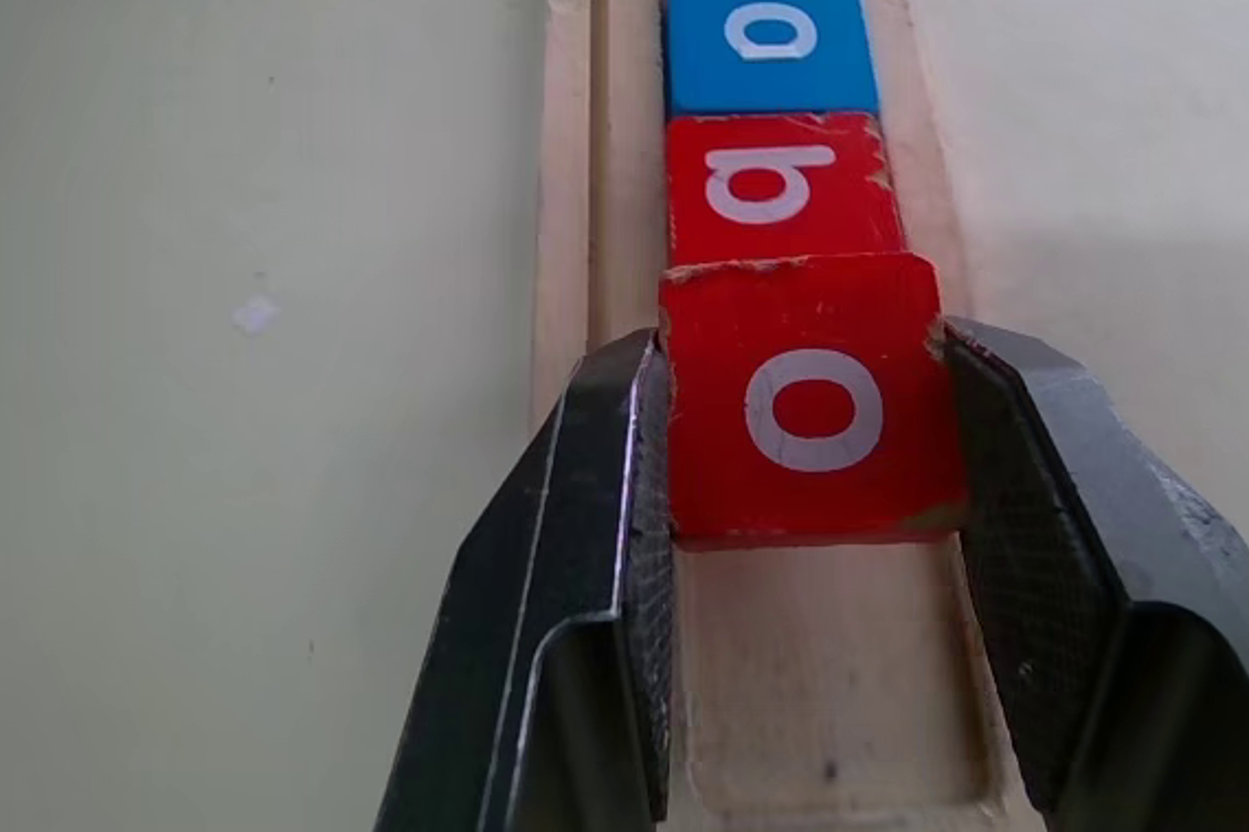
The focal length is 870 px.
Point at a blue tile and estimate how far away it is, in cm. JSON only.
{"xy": [762, 36], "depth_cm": 13.3}
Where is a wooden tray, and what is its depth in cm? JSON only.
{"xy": [837, 705], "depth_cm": 9.5}
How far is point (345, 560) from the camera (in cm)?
10.3
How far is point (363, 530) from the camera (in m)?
0.105
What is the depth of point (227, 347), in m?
0.116
